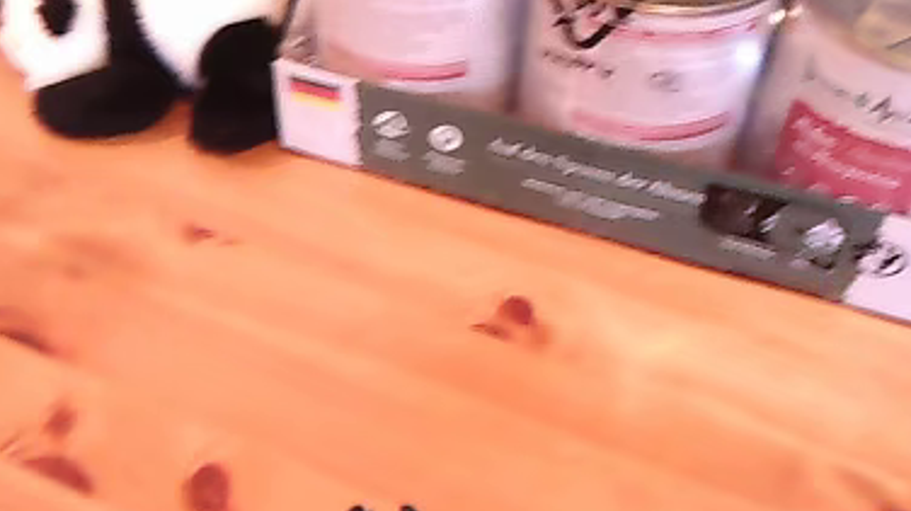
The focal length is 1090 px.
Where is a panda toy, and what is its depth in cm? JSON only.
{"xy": [119, 32], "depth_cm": 53.4}
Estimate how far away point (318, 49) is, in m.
0.493
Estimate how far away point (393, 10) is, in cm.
45.2
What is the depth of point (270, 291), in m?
0.470
